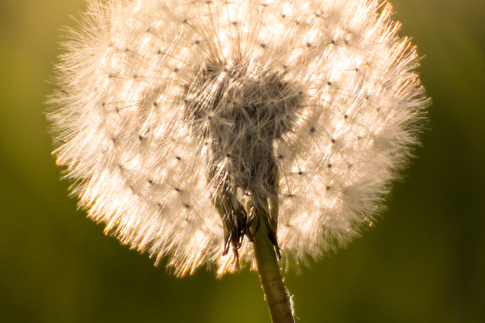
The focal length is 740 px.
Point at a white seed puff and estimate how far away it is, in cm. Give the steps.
Pixel: (235, 103)
Edges: (53, 129), (417, 78)
Span in the image = √((417 − 53)² + (129 − 78)²) = 368 px
Physical span ≈ 4.4 cm
Depth = focal length × physical span ÷ span in the image = 740 × 4.4 ÷ 368 = 8.8 cm
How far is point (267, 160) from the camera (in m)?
0.085
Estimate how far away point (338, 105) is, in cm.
8.8
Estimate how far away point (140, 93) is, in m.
0.088
